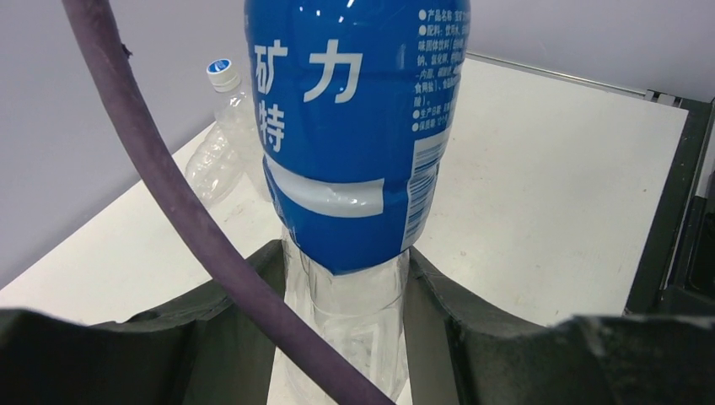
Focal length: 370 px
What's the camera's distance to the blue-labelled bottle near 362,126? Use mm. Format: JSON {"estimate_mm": 79}
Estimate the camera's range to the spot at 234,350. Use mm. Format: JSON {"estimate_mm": 85}
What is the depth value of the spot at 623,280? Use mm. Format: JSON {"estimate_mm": 409}
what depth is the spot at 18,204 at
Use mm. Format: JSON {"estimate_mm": 503}
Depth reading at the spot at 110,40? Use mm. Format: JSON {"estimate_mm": 68}
